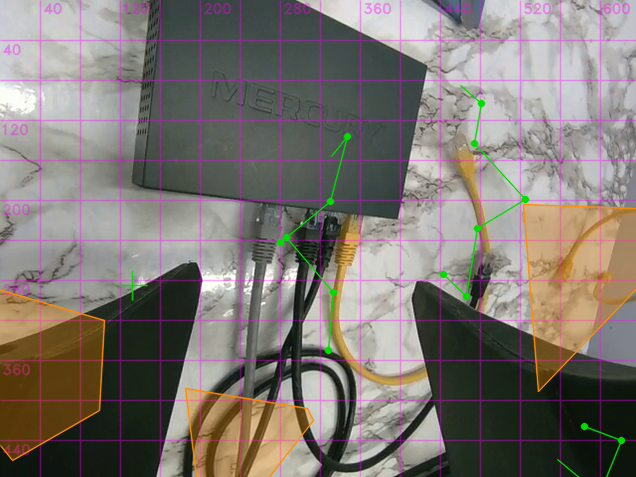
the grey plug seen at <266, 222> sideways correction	Left: 2.3 cm.
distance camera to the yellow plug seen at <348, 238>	24.6 cm.
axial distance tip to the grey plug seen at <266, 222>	6.3 cm.
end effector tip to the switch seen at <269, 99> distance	9.8 cm.
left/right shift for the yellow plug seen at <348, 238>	Right: 2.4 cm.
